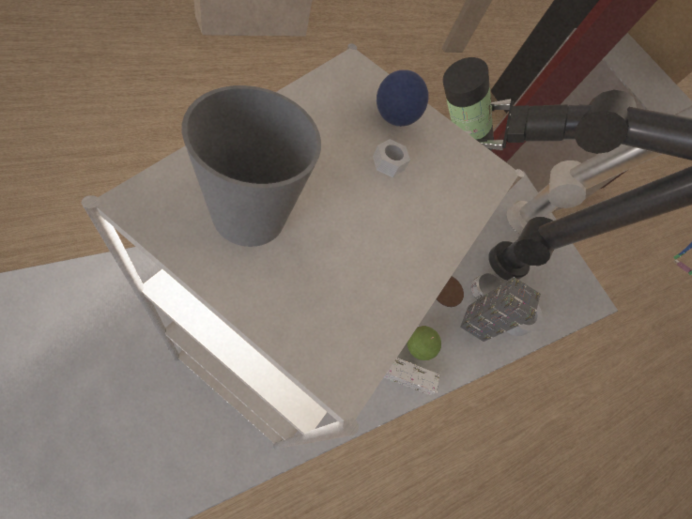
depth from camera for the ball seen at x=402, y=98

0.38 m

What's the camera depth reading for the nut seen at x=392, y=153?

0.40 m

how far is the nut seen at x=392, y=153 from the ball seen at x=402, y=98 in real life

0.06 m

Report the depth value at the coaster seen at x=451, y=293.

0.99 m

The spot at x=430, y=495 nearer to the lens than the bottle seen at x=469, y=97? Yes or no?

No

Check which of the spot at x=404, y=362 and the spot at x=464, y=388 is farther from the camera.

The spot at x=464, y=388

